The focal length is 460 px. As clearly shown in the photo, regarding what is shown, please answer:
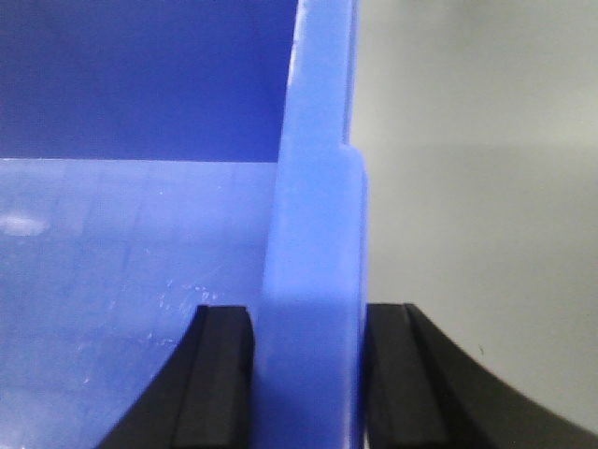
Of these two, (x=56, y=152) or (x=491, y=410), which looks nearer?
(x=491, y=410)

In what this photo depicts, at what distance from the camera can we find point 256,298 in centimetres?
27.5

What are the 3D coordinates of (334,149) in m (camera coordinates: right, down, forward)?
(0.009, -0.014, 0.108)

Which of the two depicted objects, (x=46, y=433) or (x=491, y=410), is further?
(x=46, y=433)

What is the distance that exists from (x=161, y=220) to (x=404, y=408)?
25.5cm

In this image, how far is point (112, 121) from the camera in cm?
28.2

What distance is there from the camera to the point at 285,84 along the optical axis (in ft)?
0.796

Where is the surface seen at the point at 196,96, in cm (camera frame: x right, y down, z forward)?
(-5.5, -6.1, 25.3)

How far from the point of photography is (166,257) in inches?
11.55

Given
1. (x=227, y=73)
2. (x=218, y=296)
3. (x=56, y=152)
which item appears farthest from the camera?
(x=56, y=152)

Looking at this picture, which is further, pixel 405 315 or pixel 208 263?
pixel 208 263

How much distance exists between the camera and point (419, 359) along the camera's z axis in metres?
0.088

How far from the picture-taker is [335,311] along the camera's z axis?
3.72 inches

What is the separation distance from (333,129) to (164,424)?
0.232 ft

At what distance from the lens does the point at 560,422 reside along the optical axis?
65 mm

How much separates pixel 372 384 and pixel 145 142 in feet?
0.825

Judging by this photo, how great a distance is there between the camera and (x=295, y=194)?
0.346 ft

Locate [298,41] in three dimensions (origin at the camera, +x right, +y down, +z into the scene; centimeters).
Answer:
(0.0, -4.4, 12.3)

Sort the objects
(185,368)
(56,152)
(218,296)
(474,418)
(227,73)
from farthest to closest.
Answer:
(56,152), (218,296), (227,73), (185,368), (474,418)

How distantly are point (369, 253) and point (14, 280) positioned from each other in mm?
242

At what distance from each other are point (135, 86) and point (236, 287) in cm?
12.8

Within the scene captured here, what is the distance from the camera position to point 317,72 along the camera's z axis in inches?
4.61
